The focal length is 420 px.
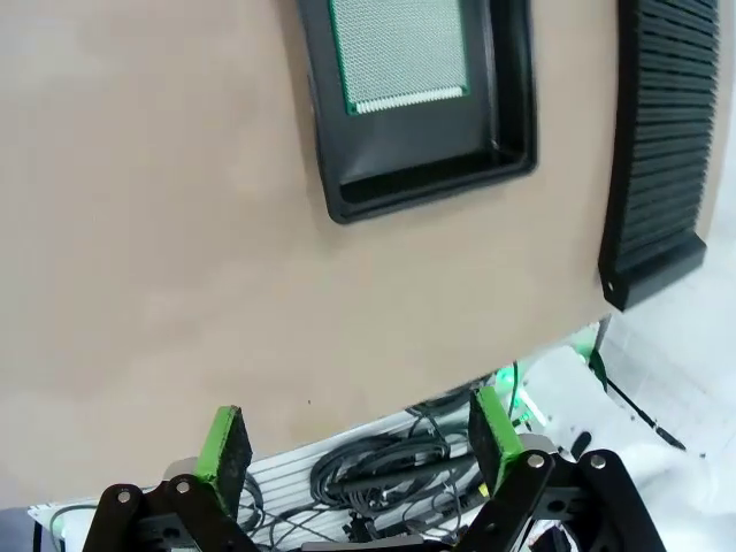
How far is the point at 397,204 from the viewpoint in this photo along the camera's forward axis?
22.3 cm

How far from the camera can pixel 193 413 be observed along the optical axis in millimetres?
275

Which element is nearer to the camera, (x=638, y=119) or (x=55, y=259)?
(x=55, y=259)

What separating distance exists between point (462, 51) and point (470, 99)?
31 mm

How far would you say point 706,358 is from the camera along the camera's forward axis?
126.1 centimetres

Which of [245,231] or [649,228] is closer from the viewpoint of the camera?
[245,231]

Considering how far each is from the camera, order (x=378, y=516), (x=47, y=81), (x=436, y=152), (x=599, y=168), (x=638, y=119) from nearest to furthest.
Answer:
(x=47, y=81) < (x=436, y=152) < (x=638, y=119) < (x=599, y=168) < (x=378, y=516)

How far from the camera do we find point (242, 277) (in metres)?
0.240

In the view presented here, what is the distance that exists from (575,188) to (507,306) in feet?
0.379

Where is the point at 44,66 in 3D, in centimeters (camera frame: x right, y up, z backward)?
(-15.9, 10.6, -13.9)

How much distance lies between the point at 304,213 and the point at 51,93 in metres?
0.158

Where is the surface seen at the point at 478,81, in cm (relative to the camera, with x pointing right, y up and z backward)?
(6.9, 12.4, -23.0)

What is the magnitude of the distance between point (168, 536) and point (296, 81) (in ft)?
0.669

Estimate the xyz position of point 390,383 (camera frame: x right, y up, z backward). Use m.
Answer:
(0.019, -0.083, -0.334)

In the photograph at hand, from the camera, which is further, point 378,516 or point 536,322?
point 378,516

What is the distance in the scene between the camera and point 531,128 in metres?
0.228

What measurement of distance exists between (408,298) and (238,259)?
0.124 metres

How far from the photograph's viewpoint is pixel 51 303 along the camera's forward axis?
197 mm

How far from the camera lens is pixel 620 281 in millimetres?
344

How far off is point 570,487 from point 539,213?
0.838 feet

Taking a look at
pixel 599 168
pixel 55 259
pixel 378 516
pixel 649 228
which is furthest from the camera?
pixel 378 516

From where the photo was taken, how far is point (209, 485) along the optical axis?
0.095 metres

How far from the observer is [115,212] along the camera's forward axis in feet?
0.630
